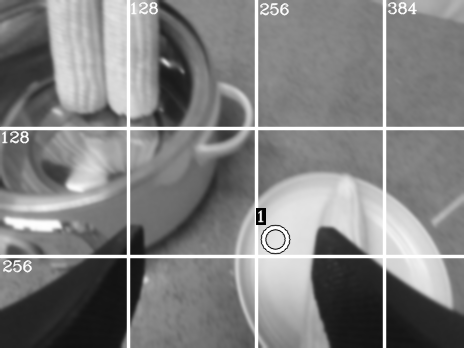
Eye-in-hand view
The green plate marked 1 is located 25.4 cm from the end effector's fingertips.
